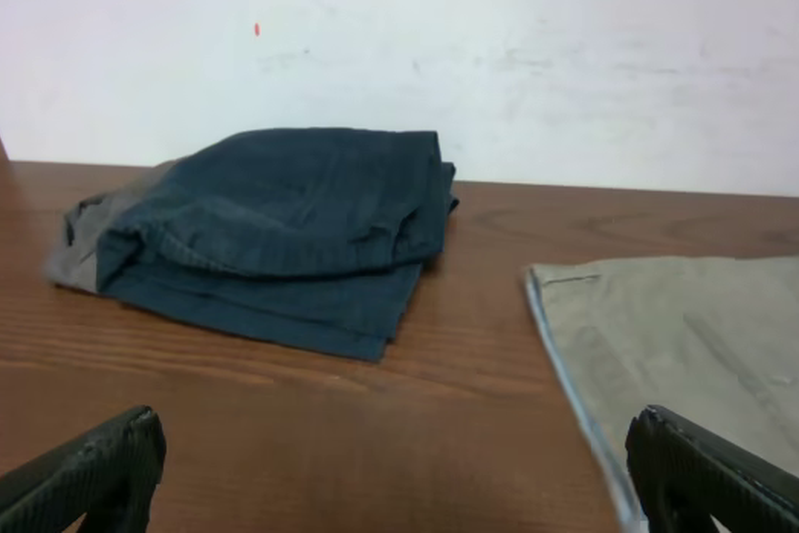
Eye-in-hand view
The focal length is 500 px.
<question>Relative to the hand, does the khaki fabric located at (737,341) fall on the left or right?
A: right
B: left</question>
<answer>A</answer>
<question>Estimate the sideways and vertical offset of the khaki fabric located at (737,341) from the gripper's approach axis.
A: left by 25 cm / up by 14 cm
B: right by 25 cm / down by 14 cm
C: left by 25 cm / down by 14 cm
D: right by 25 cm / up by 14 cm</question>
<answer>B</answer>
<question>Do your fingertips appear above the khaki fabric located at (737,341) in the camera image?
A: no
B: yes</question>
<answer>A</answer>
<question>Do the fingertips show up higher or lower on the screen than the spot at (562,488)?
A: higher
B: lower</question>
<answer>A</answer>
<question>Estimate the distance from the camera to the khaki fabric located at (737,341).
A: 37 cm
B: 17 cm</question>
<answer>A</answer>
